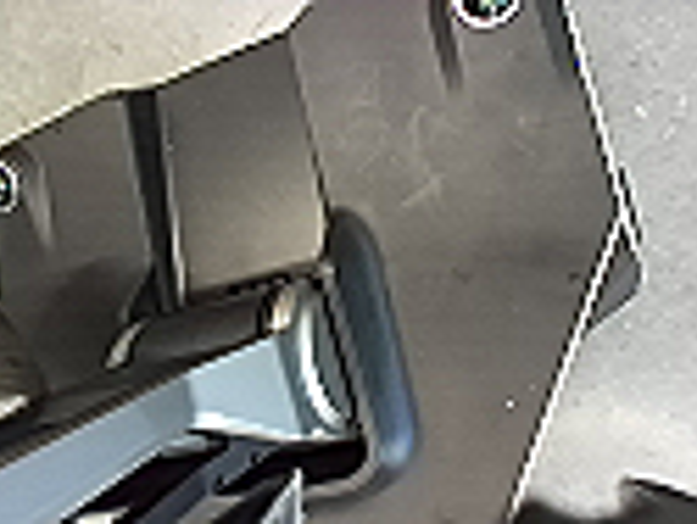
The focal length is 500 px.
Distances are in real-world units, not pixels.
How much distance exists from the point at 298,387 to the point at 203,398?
0.077m

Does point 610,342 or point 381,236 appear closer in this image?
point 381,236

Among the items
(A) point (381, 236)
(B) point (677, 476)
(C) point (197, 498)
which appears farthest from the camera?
(B) point (677, 476)

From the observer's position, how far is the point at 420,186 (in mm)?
407

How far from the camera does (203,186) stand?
53.8 centimetres

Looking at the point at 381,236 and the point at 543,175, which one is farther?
the point at 381,236

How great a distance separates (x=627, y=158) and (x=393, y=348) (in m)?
0.418

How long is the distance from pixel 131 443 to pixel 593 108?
0.363 m

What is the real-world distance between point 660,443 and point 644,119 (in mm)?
412

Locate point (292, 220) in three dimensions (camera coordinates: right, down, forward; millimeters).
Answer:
(-52, -40, 488)

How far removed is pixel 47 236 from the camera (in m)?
0.569

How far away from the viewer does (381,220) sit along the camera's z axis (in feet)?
1.367

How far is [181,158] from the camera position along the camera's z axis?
554 mm

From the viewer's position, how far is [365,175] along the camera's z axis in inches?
16.73

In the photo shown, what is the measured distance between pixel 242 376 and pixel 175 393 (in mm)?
52

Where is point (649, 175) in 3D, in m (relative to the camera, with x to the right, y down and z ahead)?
(0.372, -0.107, 0.594)

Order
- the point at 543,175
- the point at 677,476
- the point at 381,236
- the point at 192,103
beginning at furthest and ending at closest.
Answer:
the point at 677,476 > the point at 192,103 > the point at 381,236 > the point at 543,175

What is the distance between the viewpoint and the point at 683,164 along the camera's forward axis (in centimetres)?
58.1

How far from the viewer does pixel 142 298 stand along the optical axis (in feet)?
1.687

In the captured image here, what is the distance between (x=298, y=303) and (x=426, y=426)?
141mm

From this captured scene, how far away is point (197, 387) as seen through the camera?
0.957ft

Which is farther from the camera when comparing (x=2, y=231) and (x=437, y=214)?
(x=2, y=231)

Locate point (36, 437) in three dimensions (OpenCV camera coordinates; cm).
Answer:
(-13.1, 7.4, 22.4)
